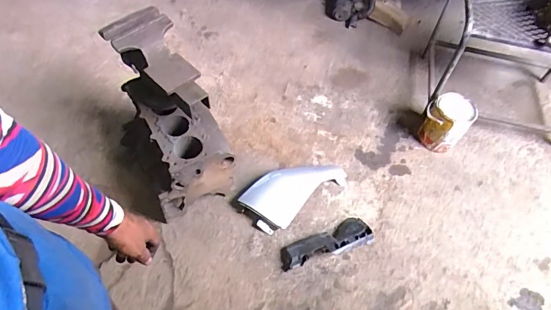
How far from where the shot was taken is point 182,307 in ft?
4.186

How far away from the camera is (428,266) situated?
140.6 centimetres

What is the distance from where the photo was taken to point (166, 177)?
1.523m

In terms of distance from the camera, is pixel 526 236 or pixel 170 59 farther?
pixel 526 236

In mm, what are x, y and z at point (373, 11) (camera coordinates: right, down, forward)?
(532, -781, 2114)

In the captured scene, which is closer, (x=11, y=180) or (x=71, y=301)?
(x=71, y=301)

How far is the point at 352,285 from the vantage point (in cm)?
135.3

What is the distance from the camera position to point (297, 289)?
4.352 ft

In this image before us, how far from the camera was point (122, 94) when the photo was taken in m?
1.809

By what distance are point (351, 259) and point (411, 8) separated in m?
1.815

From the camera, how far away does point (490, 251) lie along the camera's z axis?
4.783 feet

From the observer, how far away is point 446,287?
1378mm

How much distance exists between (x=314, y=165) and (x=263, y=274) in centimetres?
49.5

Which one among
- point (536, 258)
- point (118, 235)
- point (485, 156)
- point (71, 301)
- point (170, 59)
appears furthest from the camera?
point (485, 156)

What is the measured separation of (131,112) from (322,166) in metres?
0.861

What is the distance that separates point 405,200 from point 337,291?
47.5cm

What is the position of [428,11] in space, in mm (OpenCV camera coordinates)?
(982, -921, 2501)

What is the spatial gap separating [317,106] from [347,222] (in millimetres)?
614

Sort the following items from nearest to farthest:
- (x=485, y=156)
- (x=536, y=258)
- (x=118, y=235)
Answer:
1. (x=118, y=235)
2. (x=536, y=258)
3. (x=485, y=156)

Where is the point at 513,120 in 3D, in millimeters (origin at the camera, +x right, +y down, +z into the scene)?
(1049, -153, 1717)

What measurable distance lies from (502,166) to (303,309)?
1064 millimetres

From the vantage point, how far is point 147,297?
4.214ft

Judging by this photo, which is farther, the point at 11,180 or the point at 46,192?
the point at 46,192
